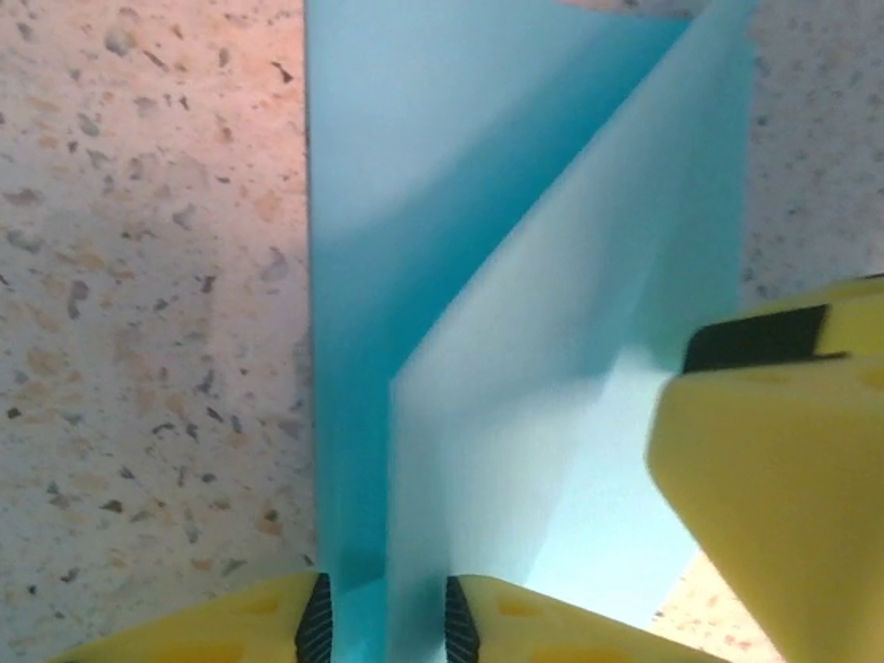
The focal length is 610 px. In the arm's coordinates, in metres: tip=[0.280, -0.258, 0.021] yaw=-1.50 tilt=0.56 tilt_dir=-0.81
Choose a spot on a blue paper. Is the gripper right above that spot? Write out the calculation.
Blue paper: pixel (529, 164)
Going straight down, the gripper lands at: (376, 589)
Error right in the picture ~ 0.032 m
Error up in the picture ~ 0.069 m
Picture right, in the arm's axes = (cos(yaw), sin(yaw)) = (cos(-1.50), sin(-1.50)) = (0.071, -0.997)
Picture up, in the arm's axes = (-sin(yaw), cos(yaw)) = (0.997, 0.071)
Move = error right * picture right + error up * picture up = 0.032 * (0.071, -0.997) + 0.069 * (0.997, 0.071) = (0.071, -0.027) m
Target = tip + move = (0.280, -0.258) + (0.071, -0.027) = (0.351, -0.285) m
Length of the move = sqrt(0.071**2 + (-0.027)**2) = 0.076 m
Lined up (within 0.02 m)? 0.076 >= 0.02, so no
